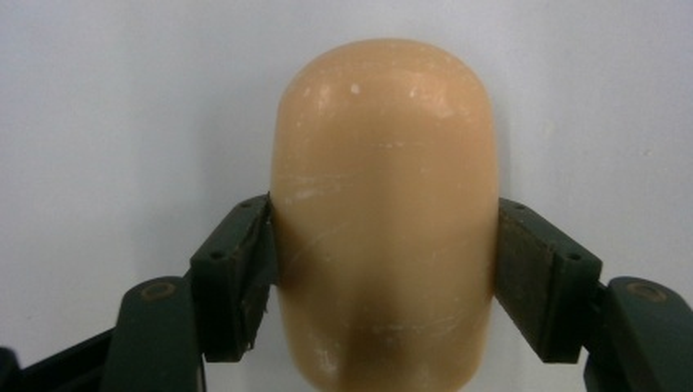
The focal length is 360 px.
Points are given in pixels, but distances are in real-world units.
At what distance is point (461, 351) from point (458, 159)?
1.76 inches

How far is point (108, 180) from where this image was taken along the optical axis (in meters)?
0.112

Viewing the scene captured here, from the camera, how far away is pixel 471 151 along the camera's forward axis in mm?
75

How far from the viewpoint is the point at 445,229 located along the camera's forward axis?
0.075 metres

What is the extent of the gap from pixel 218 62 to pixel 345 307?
79 millimetres

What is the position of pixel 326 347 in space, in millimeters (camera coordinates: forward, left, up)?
(82, 4, -35)

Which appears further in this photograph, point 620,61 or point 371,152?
point 620,61

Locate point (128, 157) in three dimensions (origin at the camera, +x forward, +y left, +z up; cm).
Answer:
(11.1, 6.8, 1.2)

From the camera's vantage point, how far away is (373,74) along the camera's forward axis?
7.0cm

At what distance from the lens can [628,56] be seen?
0.098 meters

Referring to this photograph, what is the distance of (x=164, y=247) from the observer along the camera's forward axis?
11.5 cm

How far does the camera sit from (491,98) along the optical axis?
102 millimetres

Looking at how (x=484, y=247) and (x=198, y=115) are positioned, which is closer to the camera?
(x=484, y=247)

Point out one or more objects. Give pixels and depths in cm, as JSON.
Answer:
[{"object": "tan block", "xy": [384, 213], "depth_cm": 7.3}]

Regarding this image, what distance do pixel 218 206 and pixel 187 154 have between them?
19mm

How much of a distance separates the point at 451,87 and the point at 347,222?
35mm

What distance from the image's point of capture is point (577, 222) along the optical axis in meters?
0.106
